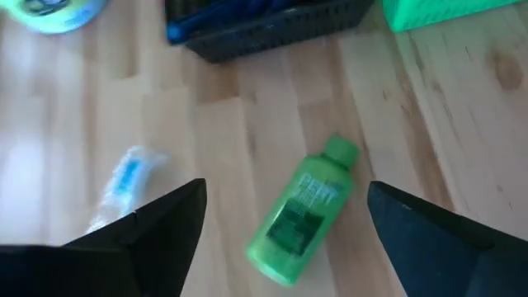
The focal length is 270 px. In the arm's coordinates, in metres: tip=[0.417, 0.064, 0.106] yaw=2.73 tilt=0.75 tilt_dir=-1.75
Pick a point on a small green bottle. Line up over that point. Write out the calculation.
Small green bottle: pixel (303, 209)
Spot straight below the gripper: (304, 218)
Offset right in the picture ≈ -0.001 m
Offset up in the picture ≈ 0.005 m
Picture right, in the arm's axes = (cos(yaw), sin(yaw)) = (cos(2.73), sin(2.73)) = (-0.916, 0.400)
Picture up, in the arm's axes = (-sin(yaw), cos(yaw)) = (-0.400, -0.916)
Move = offset right × picture right + offset up × picture up = -0.001 × (-0.916, 0.400) + 0.005 × (-0.400, -0.916) = (-0.001, -0.005) m
Goal = tip + move = (0.417, 0.064) + (-0.001, -0.005) = (0.416, 0.059) m
Length of the move = √((-0.001)² + (-0.005)²) = 0.005 m
Already lined up (within 0.02 m)? 0.005 < 0.02, so yes
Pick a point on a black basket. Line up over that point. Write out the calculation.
Black basket: pixel (265, 33)
Spot straight below the gripper: (304, 218)
Offset right in the picture ≈ -0.020 m
Offset up in the picture ≈ 0.132 m
Picture right, in the arm's axes = (cos(yaw), sin(yaw)) = (cos(2.73), sin(2.73)) = (-0.916, 0.400)
Picture up, in the arm's axes = (-sin(yaw), cos(yaw)) = (-0.400, -0.916)
Move = offset right × picture right + offset up × picture up = -0.020 × (-0.916, 0.400) + 0.132 × (-0.400, -0.916) = (-0.034, -0.129) m
Goal = tip + move = (0.417, 0.064) + (-0.034, -0.129) = (0.383, -0.065) m
Length of the move = √((-0.034)² + (-0.129)²) = 0.133 m
Already lined up (within 0.02 m)? 0.133 ≥ 0.02, so no
